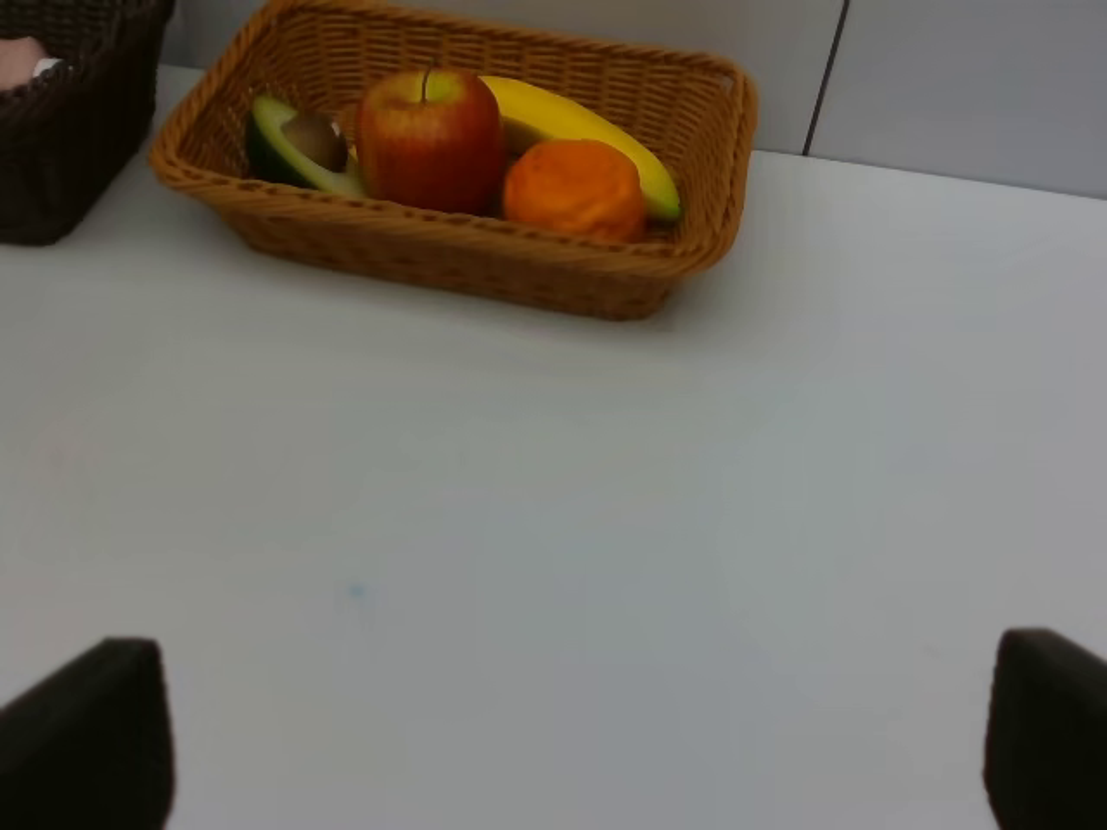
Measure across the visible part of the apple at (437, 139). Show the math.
Actual size ≈ 7.7 cm
Edge pixels: (356, 134), (504, 144)
Apparent size = √((504 - 356)² + (144 - 134)²) = 148 px
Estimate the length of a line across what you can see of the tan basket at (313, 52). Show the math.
Actual size ≈ 29.3 cm
Edge pixels: (177, 110), (743, 200)
Apparent size = √((743 - 177)² + (200 - 110)²) = 573 px
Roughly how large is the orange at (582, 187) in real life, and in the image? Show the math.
Actual size ≈ 7.0 cm
Edge pixels: (509, 172), (643, 200)
Apparent size = √((643 - 509)² + (200 - 172)²) = 137 px
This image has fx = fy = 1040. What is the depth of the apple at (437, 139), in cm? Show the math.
Depth = focal length × actual size / apparent size = 1040 × 7.7 / 148 = 54.1 cm
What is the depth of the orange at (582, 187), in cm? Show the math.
Depth = focal length × actual size / apparent size = 1040 × 7.0 / 137 = 53.1 cm
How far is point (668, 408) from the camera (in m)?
0.519
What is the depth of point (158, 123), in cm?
65.2
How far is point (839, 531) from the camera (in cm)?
47.3
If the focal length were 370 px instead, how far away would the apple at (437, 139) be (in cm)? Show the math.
Depth = focal length × actual size / apparent size = 370 × 7.7 / 148 = 19.2 cm
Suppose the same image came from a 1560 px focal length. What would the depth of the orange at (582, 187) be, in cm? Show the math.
Depth = focal length × actual size / apparent size = 1560 × 7.0 / 137 = 79.7 cm
